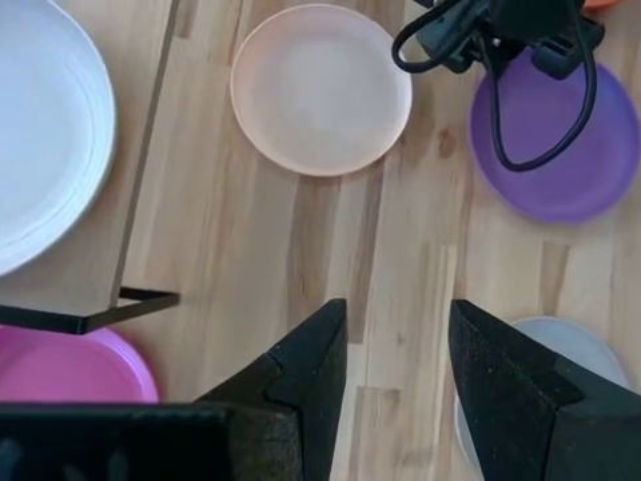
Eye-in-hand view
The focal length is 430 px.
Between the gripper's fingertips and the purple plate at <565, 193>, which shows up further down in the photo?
the gripper's fingertips
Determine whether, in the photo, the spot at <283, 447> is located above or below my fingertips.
below
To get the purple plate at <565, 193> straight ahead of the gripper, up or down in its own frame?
down
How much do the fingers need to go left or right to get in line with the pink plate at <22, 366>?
32.8 centimetres left
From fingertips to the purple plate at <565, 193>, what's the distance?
43.3 centimetres
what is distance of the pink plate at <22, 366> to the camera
39.6 centimetres
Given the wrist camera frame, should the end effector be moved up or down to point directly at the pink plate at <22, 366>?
down
